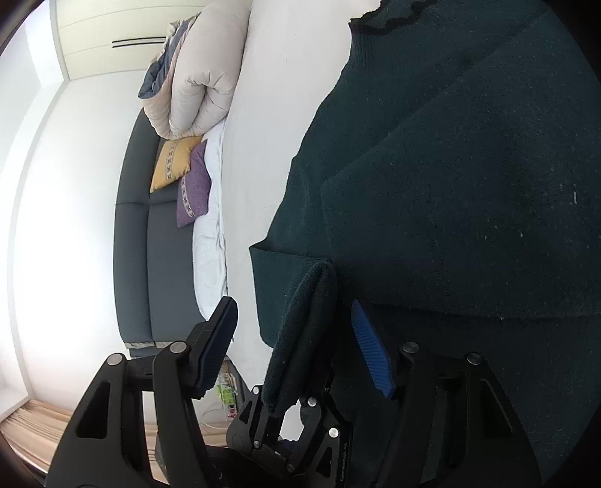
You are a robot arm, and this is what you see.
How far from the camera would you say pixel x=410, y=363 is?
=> 6.9 centimetres
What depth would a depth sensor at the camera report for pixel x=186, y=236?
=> 142.9 centimetres
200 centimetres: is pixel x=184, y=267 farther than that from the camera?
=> no
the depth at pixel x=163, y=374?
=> 6.0 centimetres
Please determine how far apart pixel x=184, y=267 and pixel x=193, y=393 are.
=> 150.7 centimetres
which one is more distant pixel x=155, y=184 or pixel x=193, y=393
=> pixel x=155, y=184
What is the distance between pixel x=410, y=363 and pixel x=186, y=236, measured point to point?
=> 156.2 centimetres
